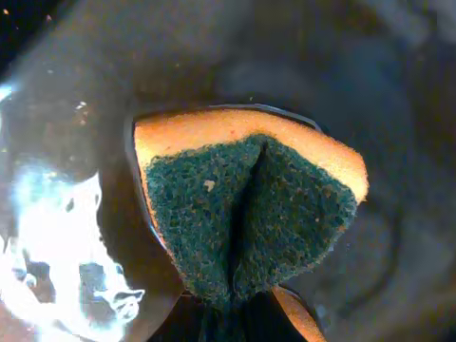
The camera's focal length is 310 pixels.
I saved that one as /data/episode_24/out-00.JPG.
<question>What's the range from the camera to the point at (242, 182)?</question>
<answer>~7.2 cm.</answer>
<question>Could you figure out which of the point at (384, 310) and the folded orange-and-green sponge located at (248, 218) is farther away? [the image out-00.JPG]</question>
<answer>The point at (384, 310).</answer>
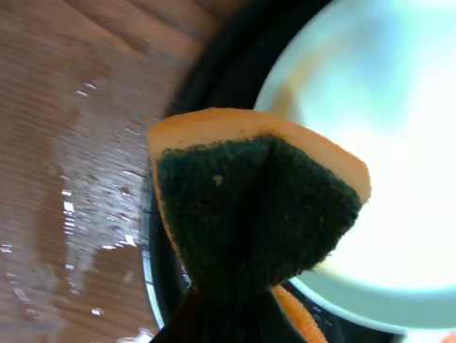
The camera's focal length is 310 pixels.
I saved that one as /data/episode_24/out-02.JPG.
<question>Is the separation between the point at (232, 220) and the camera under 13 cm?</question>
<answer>Yes.</answer>
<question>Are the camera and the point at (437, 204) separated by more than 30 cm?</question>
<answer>No.</answer>
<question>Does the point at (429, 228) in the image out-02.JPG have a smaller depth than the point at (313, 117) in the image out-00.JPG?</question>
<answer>No.</answer>
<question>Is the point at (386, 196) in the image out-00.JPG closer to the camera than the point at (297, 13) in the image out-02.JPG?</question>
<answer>Yes.</answer>
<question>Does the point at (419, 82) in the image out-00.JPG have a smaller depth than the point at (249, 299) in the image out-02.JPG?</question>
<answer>No.</answer>
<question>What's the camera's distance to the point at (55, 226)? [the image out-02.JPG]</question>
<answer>~18.4 cm.</answer>
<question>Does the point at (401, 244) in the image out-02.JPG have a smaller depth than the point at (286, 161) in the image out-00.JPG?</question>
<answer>No.</answer>
